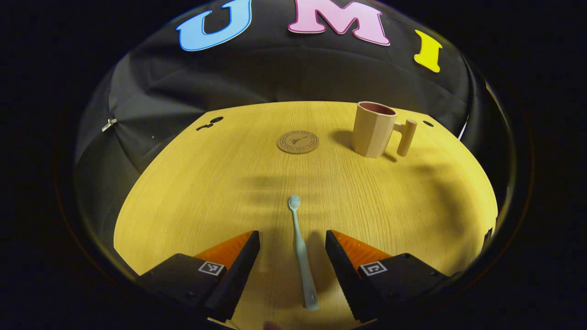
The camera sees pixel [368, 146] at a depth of 251 mm.
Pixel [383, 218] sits 166 mm from the camera.
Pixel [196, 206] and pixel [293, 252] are 172 mm apart.
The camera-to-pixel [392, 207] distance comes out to 176 mm.
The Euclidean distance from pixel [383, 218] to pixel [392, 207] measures 29 mm.
